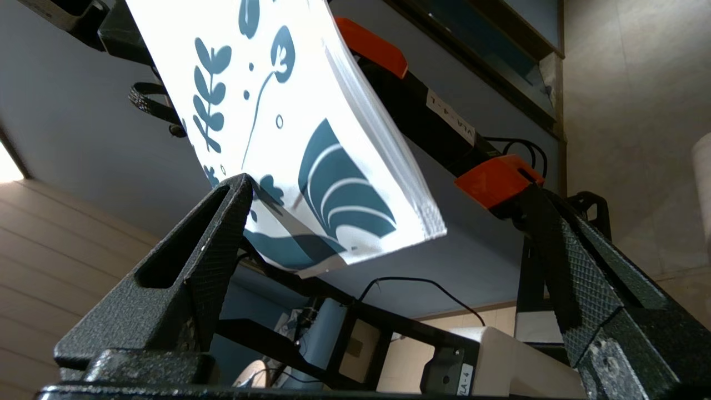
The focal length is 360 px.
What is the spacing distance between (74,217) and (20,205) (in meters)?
0.22

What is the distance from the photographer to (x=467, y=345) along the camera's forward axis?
1.175 ft

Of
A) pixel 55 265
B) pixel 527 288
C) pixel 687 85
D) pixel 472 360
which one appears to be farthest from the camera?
pixel 55 265

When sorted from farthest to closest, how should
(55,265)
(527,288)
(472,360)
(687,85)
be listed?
1. (55,265)
2. (687,85)
3. (527,288)
4. (472,360)

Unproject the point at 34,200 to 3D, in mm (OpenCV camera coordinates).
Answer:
(-1609, 1, 1786)

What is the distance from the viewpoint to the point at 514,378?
1.211ft

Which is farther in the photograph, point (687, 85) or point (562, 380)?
point (687, 85)

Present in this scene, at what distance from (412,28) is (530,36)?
71.3 centimetres

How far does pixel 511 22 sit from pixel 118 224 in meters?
2.25

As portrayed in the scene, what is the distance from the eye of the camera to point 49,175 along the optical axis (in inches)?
66.98

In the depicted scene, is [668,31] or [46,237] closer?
[668,31]

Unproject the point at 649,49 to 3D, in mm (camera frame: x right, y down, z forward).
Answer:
(1129, -584, 1390)

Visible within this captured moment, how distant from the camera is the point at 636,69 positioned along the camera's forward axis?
1.40 meters

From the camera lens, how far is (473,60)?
1456 millimetres

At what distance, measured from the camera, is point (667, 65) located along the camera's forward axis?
1289 millimetres

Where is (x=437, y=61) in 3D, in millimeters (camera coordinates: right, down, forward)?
(305, -530, 1382)

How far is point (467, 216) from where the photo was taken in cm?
116.6

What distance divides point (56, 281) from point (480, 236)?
76.63 inches

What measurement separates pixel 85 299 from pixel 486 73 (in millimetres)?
2134

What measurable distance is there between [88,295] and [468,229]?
1830mm

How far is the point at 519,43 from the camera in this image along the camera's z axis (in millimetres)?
1708

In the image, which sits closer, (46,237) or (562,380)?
(562,380)

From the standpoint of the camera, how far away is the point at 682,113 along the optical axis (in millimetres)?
1163
